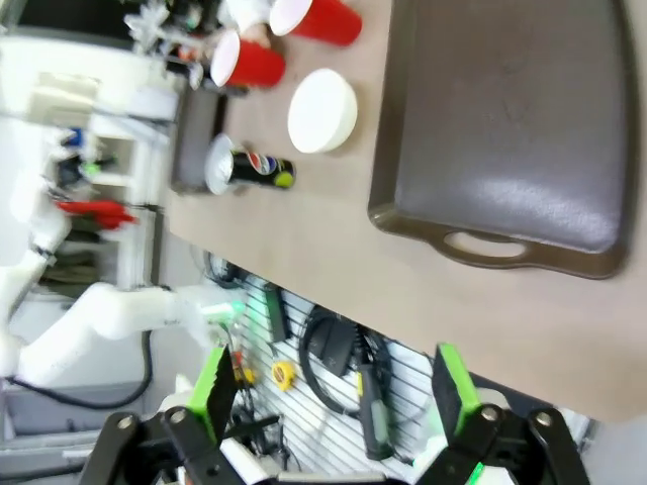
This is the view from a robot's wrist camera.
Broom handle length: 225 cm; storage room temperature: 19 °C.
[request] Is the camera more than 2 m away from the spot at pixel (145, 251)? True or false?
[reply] true
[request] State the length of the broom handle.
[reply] 225 cm.
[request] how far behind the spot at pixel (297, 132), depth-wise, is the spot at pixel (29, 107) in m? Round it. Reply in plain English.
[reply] Depth difference is 2.3 m.
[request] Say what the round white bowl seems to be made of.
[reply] It seems to be made of smooth plastic or ceramic.
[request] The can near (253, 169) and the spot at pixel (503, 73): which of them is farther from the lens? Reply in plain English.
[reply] That would be the can near (253, 169).
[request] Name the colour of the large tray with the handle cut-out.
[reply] The large tray is brown.
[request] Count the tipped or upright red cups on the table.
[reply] There are two red cups.
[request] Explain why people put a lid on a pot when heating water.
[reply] A lid traps heat and steam, so the water boils sooner.
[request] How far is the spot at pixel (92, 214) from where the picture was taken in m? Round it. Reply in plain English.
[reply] About 3.2 m from the camera.
